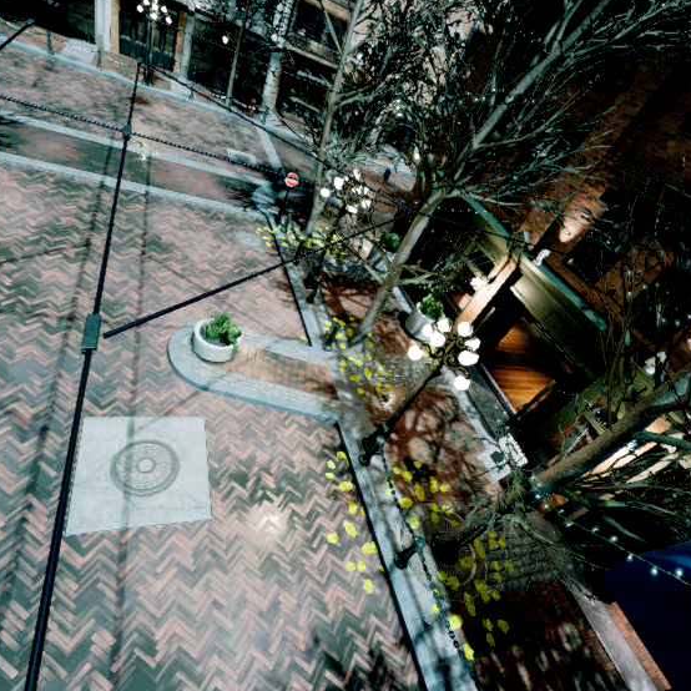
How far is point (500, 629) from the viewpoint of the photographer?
23.1 ft

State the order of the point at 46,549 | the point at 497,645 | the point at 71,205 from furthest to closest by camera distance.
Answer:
the point at 71,205 > the point at 497,645 > the point at 46,549

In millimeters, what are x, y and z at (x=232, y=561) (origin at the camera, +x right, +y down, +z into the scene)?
(-1786, 3410, 6146)

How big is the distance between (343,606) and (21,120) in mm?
17574

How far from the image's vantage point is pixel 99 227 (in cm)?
1074

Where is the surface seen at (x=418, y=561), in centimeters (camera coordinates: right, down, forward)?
(131, 395, 728)

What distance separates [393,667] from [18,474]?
6410mm

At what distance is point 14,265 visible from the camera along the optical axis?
862 cm

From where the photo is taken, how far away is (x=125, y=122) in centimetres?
1629

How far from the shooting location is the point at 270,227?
1464 centimetres

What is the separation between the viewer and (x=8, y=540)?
5178 mm

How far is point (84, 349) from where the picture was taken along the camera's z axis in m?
1.93

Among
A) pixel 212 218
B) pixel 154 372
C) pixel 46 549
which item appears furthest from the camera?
pixel 212 218

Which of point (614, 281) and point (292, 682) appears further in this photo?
point (614, 281)

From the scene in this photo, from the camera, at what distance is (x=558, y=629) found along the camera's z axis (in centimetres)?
750

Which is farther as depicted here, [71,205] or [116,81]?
[116,81]

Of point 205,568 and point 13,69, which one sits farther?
point 13,69

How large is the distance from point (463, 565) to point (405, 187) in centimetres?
2289

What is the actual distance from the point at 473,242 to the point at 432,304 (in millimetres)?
2147

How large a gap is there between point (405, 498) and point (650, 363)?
516 cm

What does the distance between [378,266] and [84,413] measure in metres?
10.8

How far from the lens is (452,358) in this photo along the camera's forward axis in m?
6.83

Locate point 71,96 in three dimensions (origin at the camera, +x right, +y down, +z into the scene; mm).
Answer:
(-11329, -10271, 16086)
